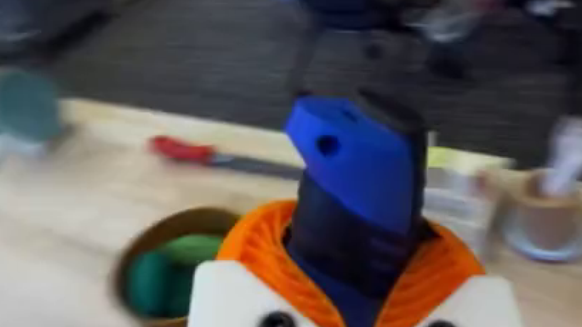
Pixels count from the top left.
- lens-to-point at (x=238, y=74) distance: 10.0 feet.
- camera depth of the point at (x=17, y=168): 2.9 feet.
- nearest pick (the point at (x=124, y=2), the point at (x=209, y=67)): The point at (x=209, y=67).
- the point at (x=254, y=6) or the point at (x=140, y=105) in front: The point at (x=140, y=105).
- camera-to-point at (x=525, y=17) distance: 9.0 feet.
